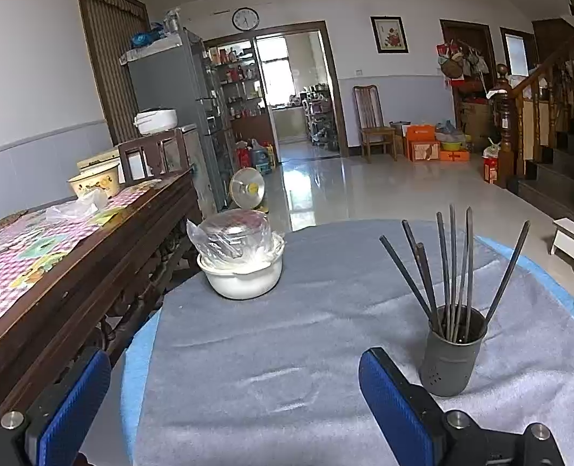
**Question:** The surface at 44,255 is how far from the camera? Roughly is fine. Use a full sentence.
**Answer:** The estimated depth of the surface at 44,255 from the camera is 0.5 meters.

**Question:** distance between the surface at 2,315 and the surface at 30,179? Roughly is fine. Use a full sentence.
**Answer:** The segment joining the surface at 2,315 and the surface at 30,179 has a length of 1.5 meters.

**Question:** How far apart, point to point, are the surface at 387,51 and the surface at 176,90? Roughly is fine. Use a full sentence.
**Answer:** The surface at 176,90 lies at a distance from the surface at 387,51 of about 3.1 meters.

